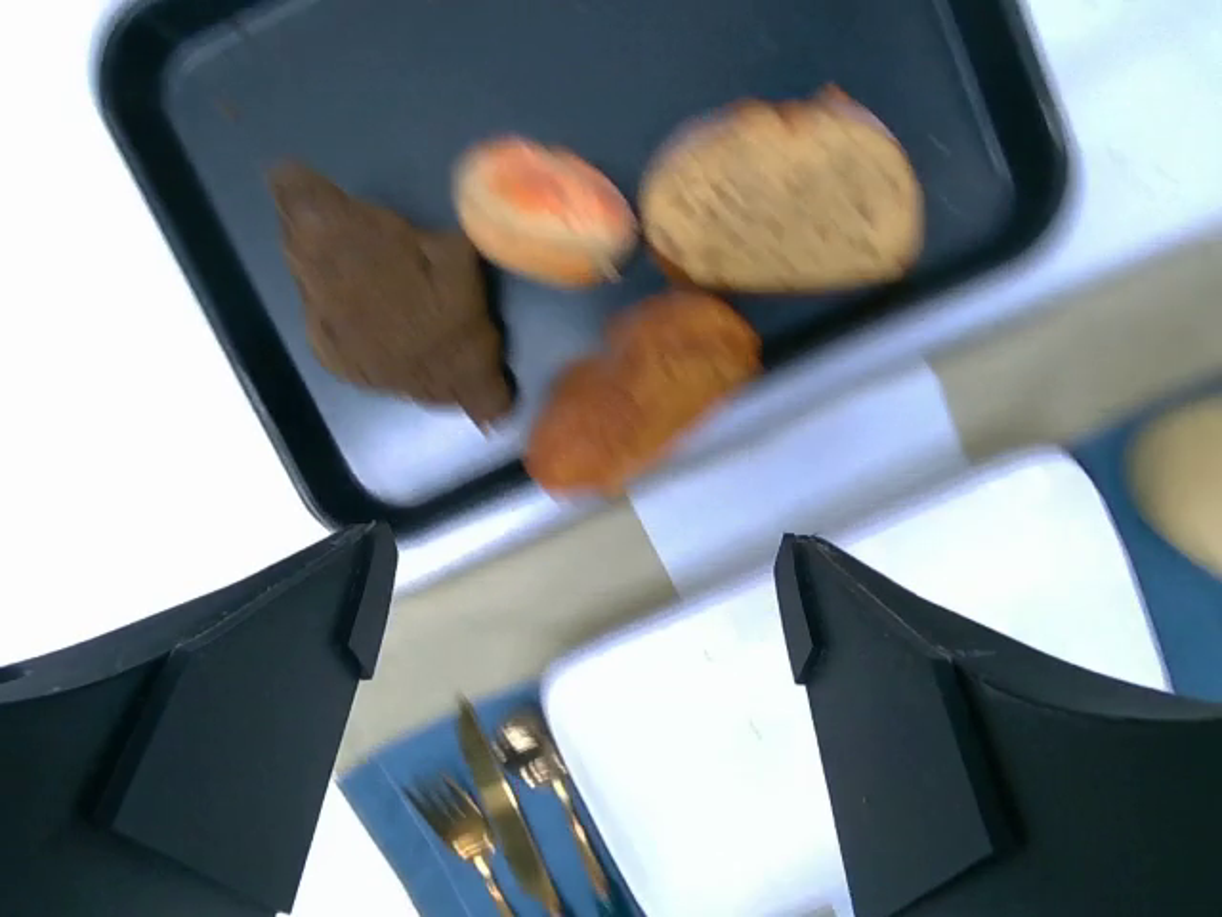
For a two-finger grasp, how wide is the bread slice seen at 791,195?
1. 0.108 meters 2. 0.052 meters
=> 1
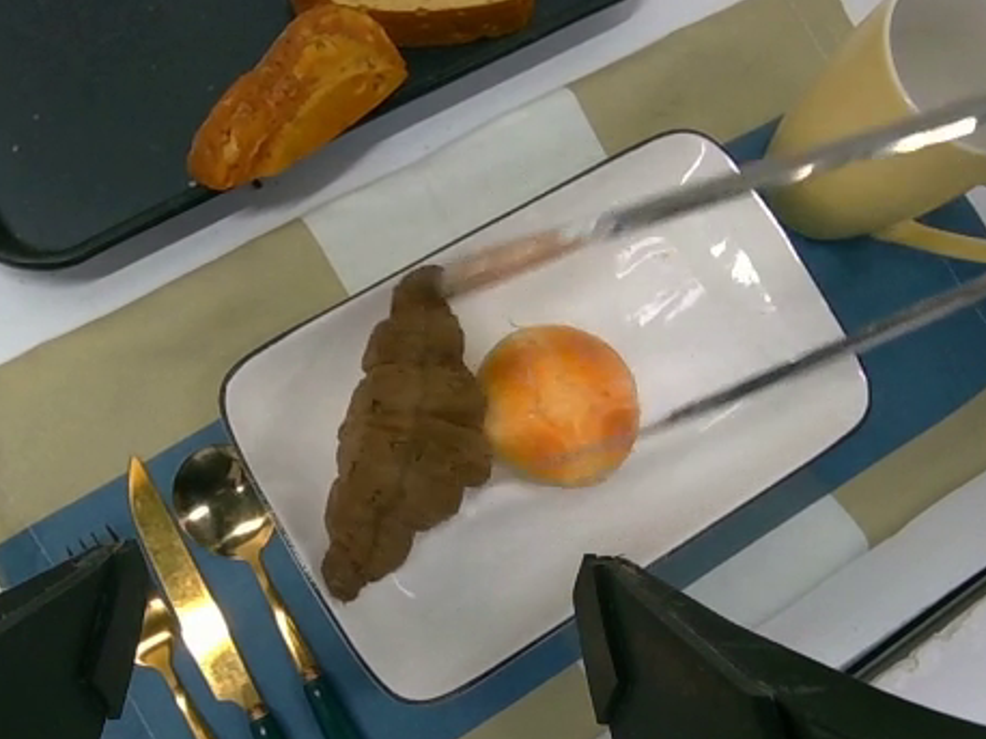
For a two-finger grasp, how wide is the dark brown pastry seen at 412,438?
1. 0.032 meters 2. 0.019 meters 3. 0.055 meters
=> 3
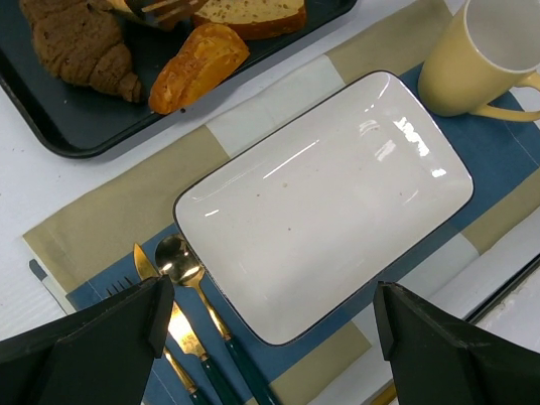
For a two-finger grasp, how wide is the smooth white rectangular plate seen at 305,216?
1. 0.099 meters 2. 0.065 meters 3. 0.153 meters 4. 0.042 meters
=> 3
